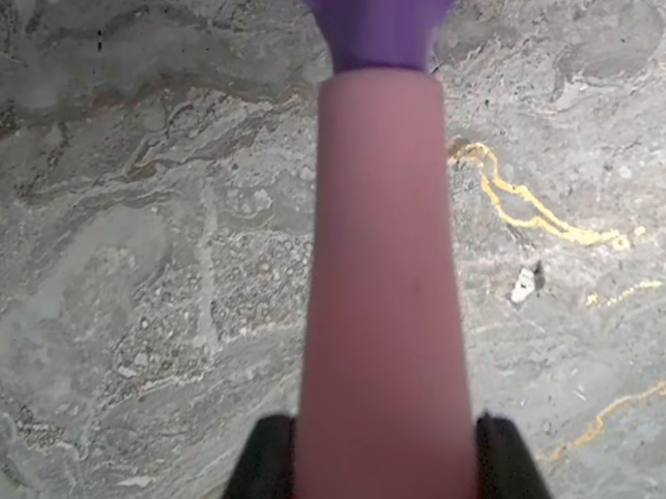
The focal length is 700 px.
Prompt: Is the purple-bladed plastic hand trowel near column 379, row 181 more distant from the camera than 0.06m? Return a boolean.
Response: true

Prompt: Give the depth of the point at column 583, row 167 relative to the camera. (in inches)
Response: 7.7in

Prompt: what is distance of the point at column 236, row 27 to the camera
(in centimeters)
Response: 20.1cm

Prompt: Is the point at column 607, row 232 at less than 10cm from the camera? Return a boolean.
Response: false

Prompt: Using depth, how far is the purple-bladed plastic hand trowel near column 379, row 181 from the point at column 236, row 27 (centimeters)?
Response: 12.9cm

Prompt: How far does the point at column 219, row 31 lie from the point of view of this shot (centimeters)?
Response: 20.3cm

